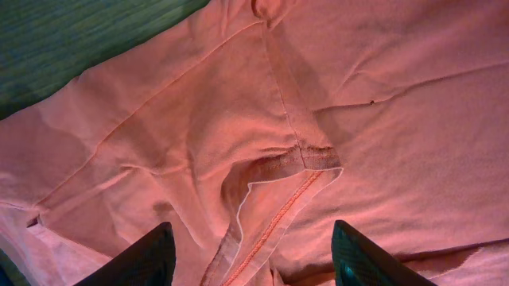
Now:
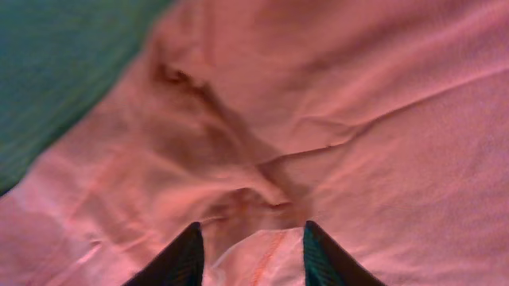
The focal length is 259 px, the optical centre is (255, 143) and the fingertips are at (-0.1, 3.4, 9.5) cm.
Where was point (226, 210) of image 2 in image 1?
[271, 148]
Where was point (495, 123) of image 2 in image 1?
[497, 104]
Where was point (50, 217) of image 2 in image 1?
[78, 138]
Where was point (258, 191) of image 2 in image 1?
[305, 134]
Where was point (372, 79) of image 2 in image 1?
[418, 50]
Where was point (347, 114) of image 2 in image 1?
[392, 76]
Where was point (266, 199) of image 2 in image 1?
[311, 142]
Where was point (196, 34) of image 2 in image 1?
out of view
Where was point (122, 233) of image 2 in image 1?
[161, 159]
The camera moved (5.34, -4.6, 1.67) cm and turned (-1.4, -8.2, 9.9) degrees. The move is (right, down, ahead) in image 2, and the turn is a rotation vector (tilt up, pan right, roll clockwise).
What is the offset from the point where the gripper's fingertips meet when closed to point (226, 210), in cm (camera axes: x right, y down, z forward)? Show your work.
Same point in image 1: (271, 148)
Lens distortion: small
Without the rotation = (271, 148) rotated by (1.4, 8.2, -9.9) degrees = (309, 136)
Shift in x = 309 - 226 = 83 px
Pixels from centre = 309 - 255 = 54 px
Depth = (focal length * move right - pixels from centre * move ahead) / shift = (259 * 5.34 - 54 * 1.67) / 83 = (1383.06 - 90.18) / 83 = 1292.88 / 83 = 15.6 cm
Right of the camera = (x - centre x) * depth / focal length = (226 - 255) * 15.6 / 259 = -1.7 cm
Down from the camera = (y - centre y) * depth / focal length = (210 - 143) * 15.6 / 259 = 4.0 cm
Offset = (right, down, depth) - fingertips = (-1.7, 4.0, 15.6) - (-0.1, 3.4, 9.5) = (-1.6, 0.6, 6.1) cm
Between the fingers? no
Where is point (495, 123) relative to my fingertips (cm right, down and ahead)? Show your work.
Same point in image 1: (497, 104)
Lens distortion: small
Without the rotation = (497, 104) rotated by (1.4, 8.2, -9.9) degrees = (566, 39)
Shift in y = 39 - 123 = -84 px
Pixels from centre = 39 - 143 = -104 px
Depth = (focal length * move down - pixels from centre * move ahead) / shift = (259 * (-4.6) - (-104) * 1.67) / (-84) = (-1191.4 - (-173.68)) / (-84) = -1017.72 / (-84) = 12.1 cm
Right of the camera ~ 11.4 cm
Down from the camera ~ -0.9 cm
Offset = (right, down, depth) - fingertips = (11.4, -0.9, 12.1) - (-0.1, 3.4, 9.5) = (11.5, -4.3, 2.6) cm
Between the fingers? no
